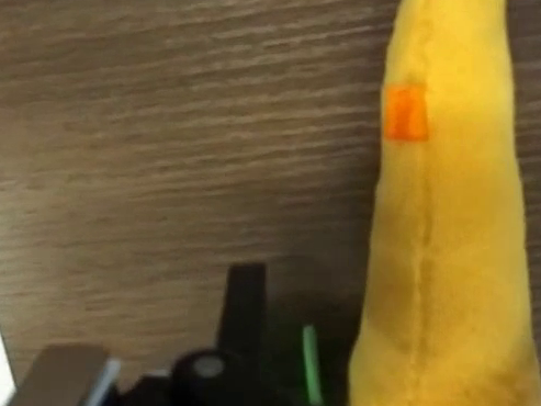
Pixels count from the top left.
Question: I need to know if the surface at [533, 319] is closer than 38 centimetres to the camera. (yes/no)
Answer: Yes

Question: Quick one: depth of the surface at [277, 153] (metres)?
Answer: Maybe 0.184 metres.

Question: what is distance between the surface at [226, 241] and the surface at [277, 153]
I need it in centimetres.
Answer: Around 2.6 centimetres.

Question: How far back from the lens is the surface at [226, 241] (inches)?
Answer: It's 7.6 inches away.

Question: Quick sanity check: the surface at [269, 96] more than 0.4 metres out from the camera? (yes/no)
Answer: No

